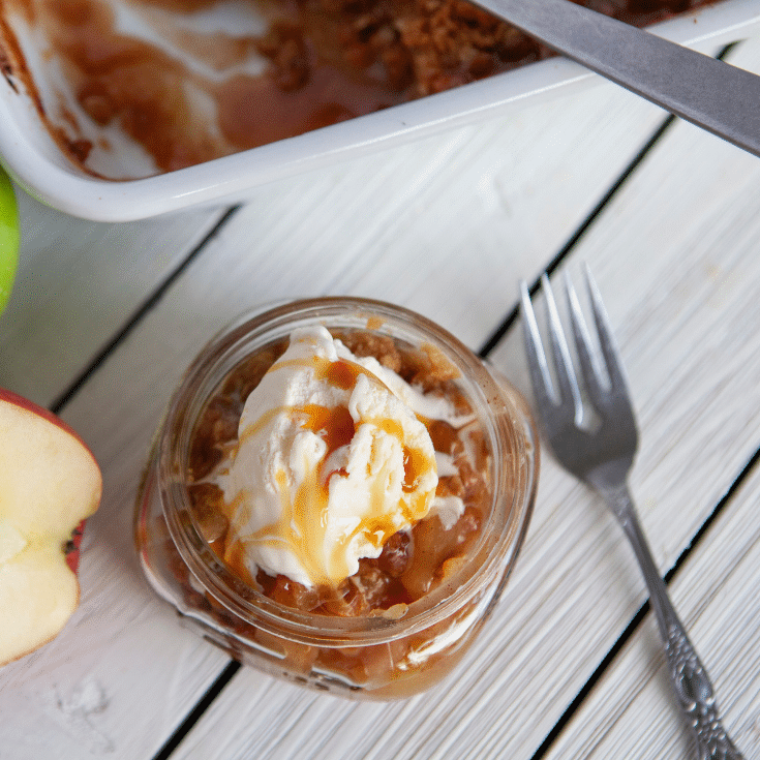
The glass jar at pixel (370,632) measures 0.093 m across.
In reality, the glass jar rim at pixel (246,594) is 0.087 m wide.
The scoop of vanilla ice cream at pixel (328,463) appears at a camera distance of 0.214 m.
The scoop of vanilla ice cream at pixel (328,463) is approximately 0.050 m in width.
